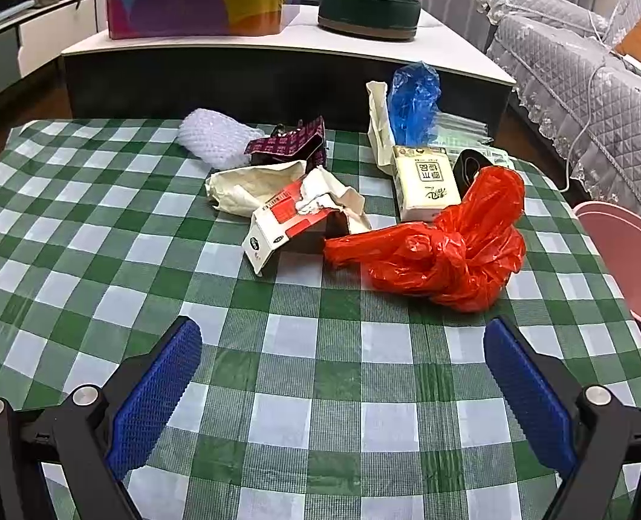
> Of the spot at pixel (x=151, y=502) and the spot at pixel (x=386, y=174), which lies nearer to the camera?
spot at pixel (x=151, y=502)
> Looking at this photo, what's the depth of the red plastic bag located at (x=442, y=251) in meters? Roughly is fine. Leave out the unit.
0.22
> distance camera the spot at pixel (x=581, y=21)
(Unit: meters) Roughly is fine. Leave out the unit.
1.22
